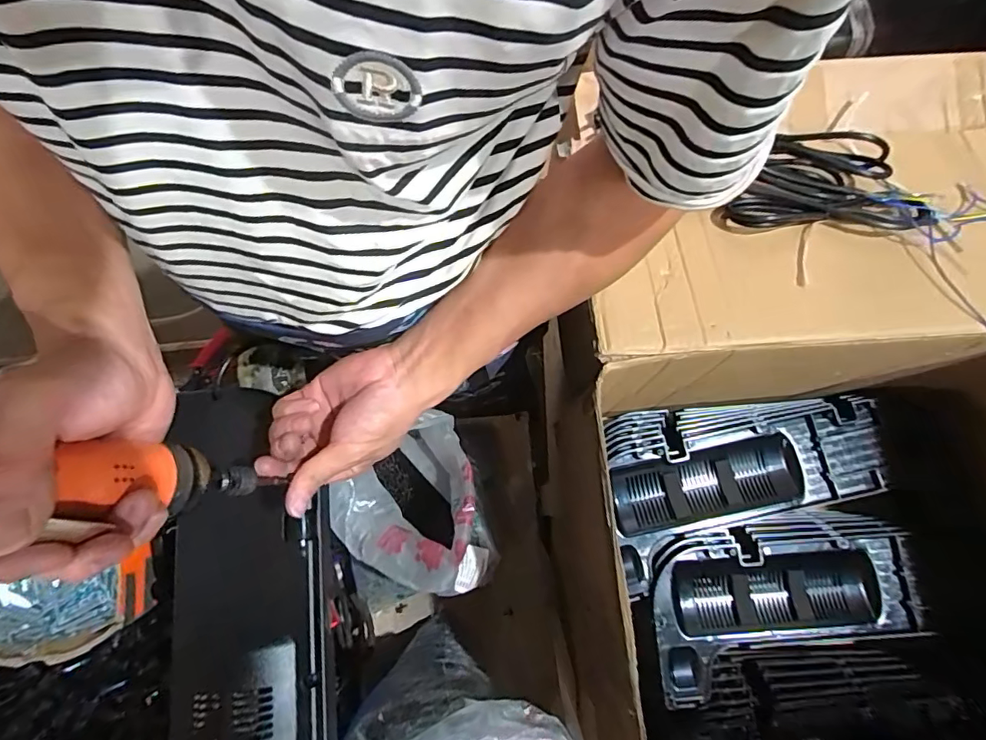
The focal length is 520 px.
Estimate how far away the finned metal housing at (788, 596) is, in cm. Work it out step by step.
Opposite edges: (654, 629), (913, 568)
Actual span ≈ 32.8 cm
Span in the image = sqrt((913 - 654)^2 + (629 - 568)^2) = 266 px
Distance = focal length * actual span / span in the image = 520 * 32.8 / 266 = 64.1 cm
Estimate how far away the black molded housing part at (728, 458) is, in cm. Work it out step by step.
Opposite edges: (610, 479), (880, 438)
Actual span ≈ 35.9 cm
Span in the image = sqrt((880 - 610)^2 + (479 - 438)^2) = 273 px
Distance = focal length * actual span / span in the image = 520 * 35.9 / 273 = 68.4 cm
